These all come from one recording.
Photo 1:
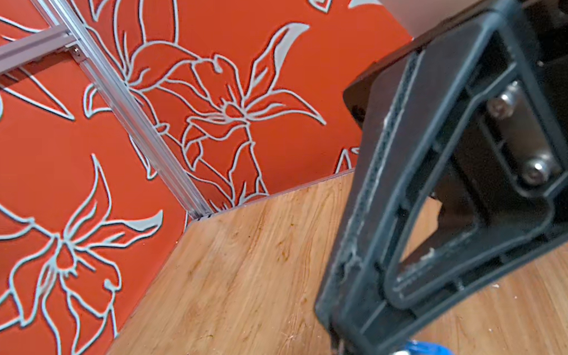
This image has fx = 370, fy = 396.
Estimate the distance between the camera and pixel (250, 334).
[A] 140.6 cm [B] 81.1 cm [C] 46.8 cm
C

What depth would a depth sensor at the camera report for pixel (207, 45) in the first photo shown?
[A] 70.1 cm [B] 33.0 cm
A

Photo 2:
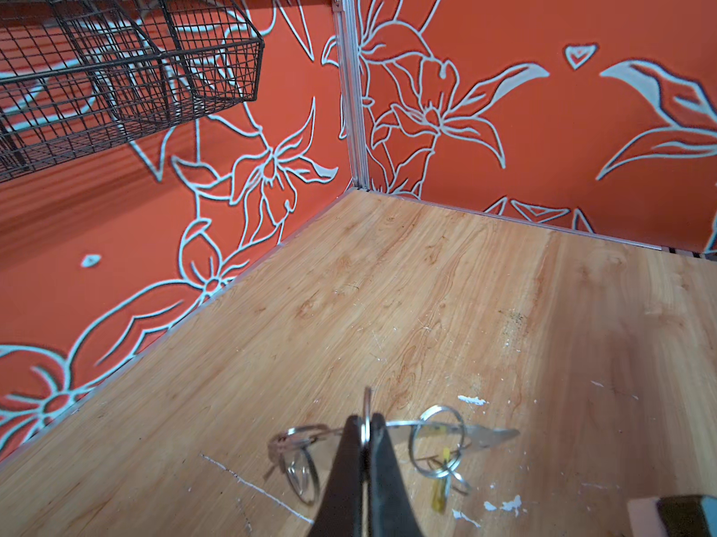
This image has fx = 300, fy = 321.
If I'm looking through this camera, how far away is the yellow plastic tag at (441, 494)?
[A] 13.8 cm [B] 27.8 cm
B

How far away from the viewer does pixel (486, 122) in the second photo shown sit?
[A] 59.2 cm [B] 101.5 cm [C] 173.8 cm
A

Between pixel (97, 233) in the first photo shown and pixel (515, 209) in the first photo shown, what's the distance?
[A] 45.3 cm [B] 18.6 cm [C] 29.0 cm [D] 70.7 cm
D

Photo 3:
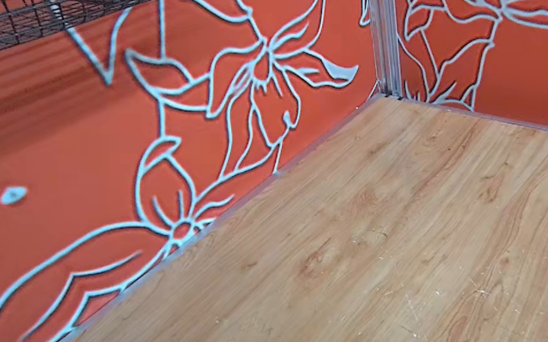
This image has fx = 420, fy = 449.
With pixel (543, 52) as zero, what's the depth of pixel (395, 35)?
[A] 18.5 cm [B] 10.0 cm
A

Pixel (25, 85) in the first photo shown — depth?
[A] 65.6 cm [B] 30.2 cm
A

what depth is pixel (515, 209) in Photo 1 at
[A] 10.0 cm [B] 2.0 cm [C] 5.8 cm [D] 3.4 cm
A

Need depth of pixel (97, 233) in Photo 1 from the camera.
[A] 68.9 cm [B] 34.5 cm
A

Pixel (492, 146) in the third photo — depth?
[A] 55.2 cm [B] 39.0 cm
A

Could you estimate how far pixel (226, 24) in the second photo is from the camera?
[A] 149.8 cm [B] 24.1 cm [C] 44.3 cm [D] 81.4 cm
C

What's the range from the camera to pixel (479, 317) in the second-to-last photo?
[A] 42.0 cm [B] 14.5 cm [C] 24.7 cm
A

